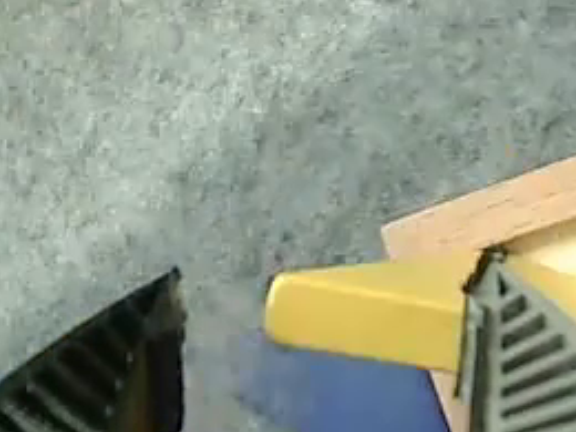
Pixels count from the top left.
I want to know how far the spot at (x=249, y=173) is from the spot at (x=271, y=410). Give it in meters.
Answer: around 0.047 meters
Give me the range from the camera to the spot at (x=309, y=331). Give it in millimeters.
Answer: around 137 millimeters
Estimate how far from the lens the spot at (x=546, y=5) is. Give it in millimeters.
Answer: around 178 millimeters
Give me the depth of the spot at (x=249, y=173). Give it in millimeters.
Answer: around 200 millimeters
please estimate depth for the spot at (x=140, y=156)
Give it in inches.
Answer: around 8.3 inches
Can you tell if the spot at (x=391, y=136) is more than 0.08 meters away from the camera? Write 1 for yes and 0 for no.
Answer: 1
